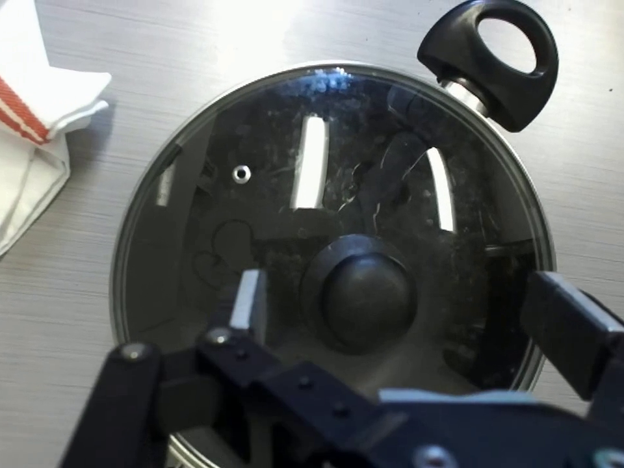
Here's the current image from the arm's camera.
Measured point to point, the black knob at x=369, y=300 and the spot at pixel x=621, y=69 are 35 cm apart.
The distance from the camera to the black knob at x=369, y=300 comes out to 21 cm.
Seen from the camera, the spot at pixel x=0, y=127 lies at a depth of 29 cm.
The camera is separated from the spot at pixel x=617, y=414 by 9 cm.
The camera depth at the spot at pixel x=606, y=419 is 8 cm.
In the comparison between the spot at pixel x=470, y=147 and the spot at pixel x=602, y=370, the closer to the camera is the spot at pixel x=602, y=370.
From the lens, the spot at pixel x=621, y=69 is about 40 cm away.
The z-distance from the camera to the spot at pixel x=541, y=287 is 15 cm.
